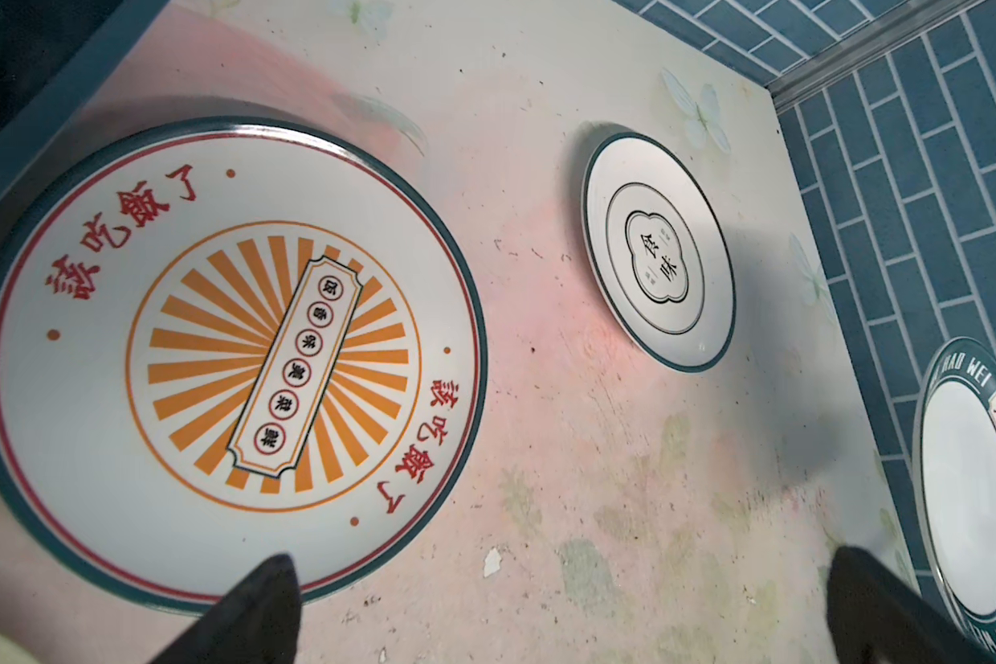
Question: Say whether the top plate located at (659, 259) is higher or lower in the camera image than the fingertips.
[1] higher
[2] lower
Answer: [1]

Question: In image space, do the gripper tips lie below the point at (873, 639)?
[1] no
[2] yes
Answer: [1]

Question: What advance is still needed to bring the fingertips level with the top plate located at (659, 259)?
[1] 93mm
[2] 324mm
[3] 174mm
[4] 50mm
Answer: [2]

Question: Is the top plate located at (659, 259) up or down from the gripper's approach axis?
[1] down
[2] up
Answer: [1]

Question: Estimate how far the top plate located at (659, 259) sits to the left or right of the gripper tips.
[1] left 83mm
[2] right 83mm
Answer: [2]

